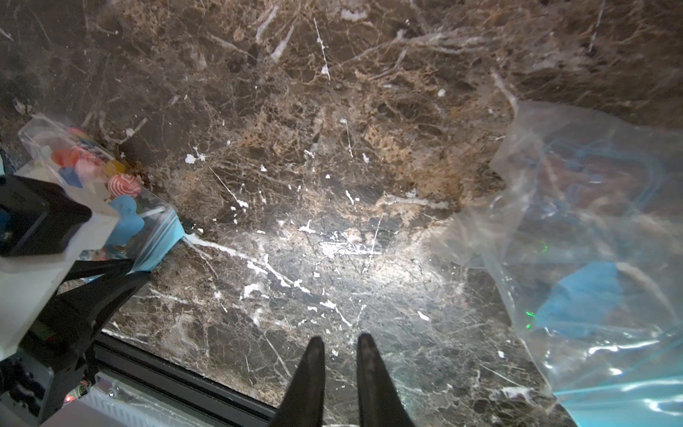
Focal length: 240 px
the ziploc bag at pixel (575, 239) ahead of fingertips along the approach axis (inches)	2
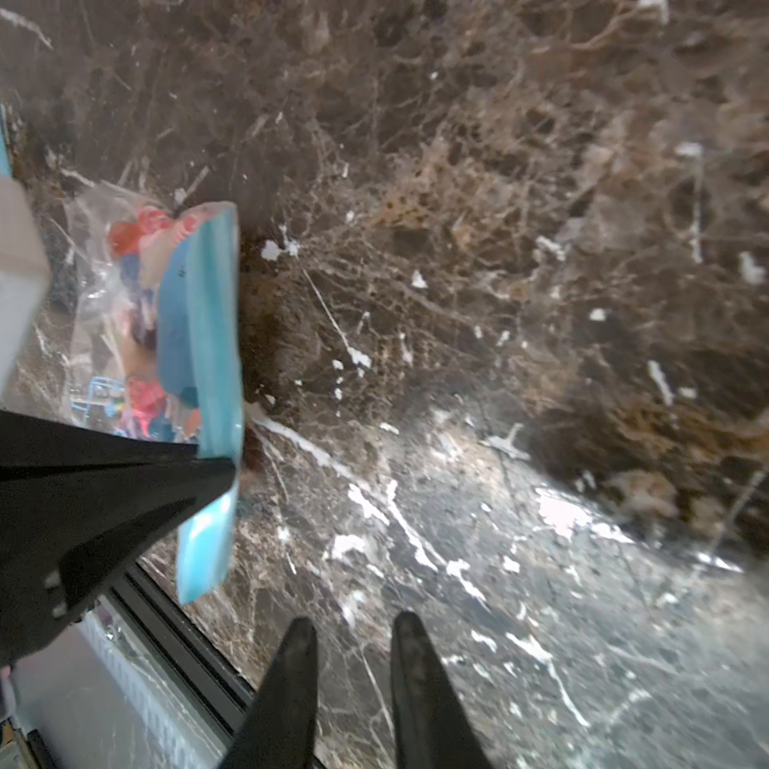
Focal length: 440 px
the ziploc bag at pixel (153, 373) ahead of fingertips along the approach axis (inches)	4
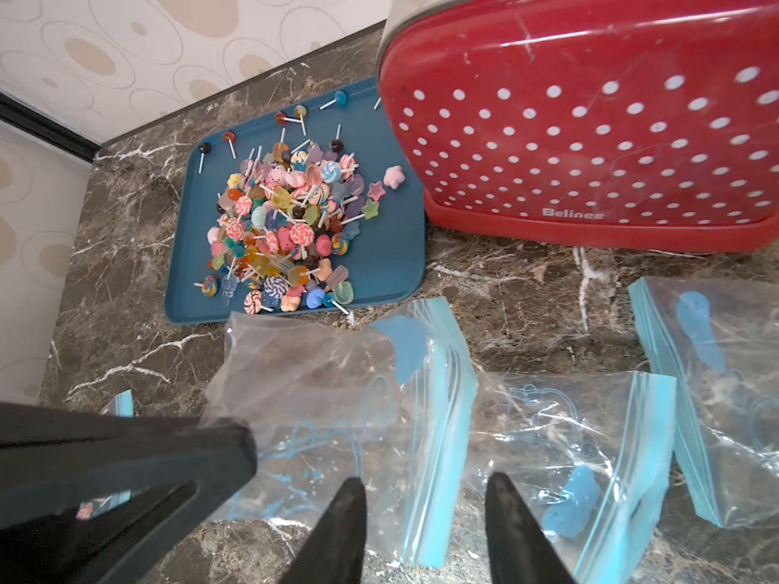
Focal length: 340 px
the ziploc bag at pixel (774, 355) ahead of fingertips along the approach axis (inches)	5
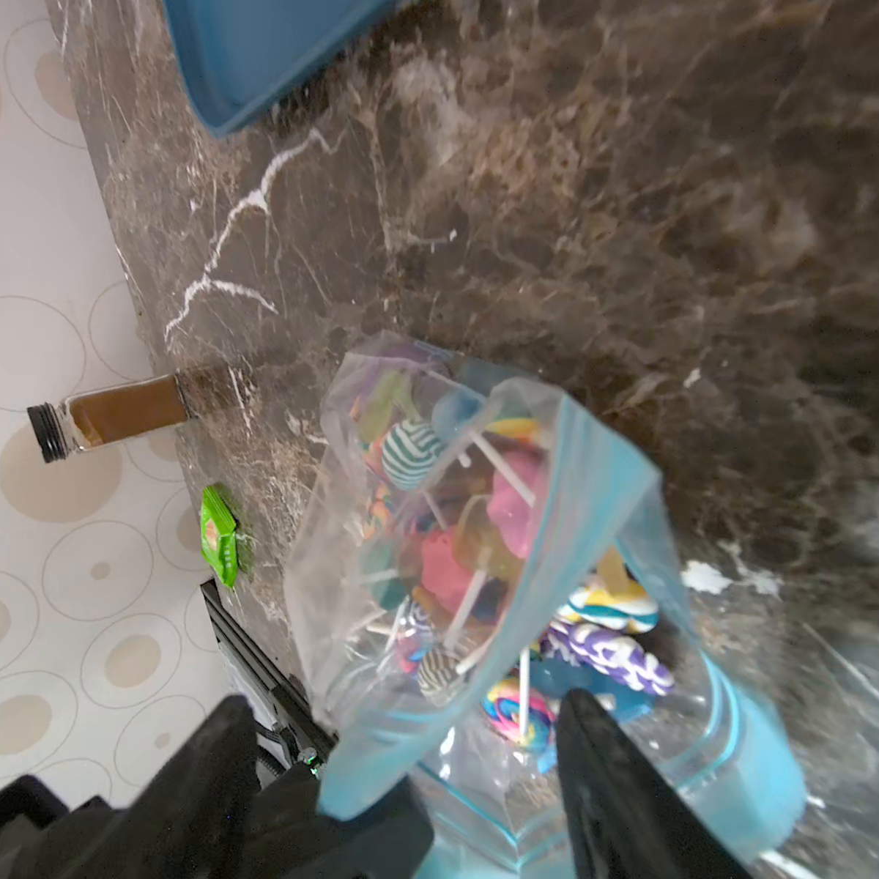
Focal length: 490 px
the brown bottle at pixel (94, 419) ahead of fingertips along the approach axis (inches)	11
